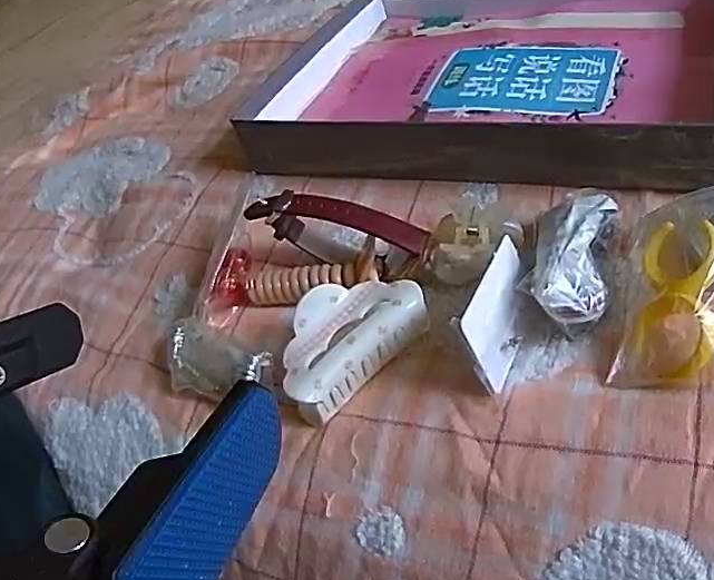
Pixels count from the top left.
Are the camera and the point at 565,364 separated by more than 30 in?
No.
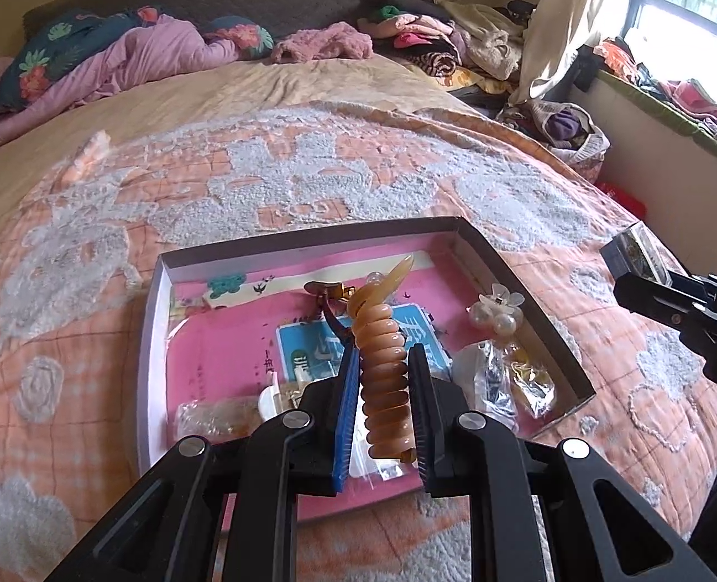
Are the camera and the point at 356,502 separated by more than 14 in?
No.
